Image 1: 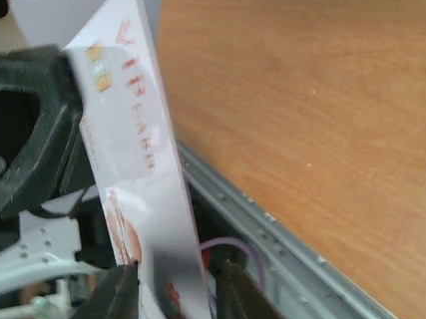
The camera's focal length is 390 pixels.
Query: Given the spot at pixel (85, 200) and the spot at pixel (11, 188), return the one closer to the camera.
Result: the spot at pixel (11, 188)
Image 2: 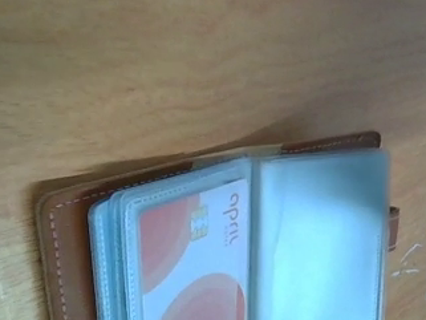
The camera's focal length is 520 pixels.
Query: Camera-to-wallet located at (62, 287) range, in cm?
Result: approximately 15.5 cm
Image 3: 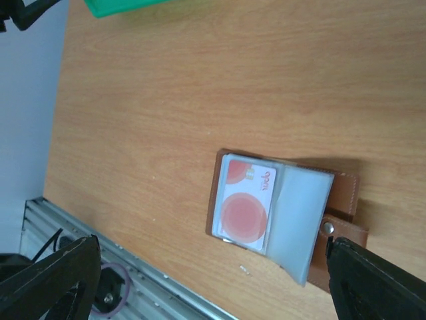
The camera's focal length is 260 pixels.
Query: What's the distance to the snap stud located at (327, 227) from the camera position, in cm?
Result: approximately 21.5 cm
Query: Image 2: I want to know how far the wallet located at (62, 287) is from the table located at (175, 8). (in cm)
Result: approximately 9.3 cm
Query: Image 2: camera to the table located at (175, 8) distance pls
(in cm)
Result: approximately 17.2 cm
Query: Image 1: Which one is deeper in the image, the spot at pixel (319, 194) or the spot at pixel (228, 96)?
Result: the spot at pixel (228, 96)
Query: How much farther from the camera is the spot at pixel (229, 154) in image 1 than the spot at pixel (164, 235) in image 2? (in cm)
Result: 27.9 cm
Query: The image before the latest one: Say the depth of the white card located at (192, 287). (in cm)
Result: approximately 18.1 cm
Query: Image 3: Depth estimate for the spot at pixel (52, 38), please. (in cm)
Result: approximately 62.5 cm
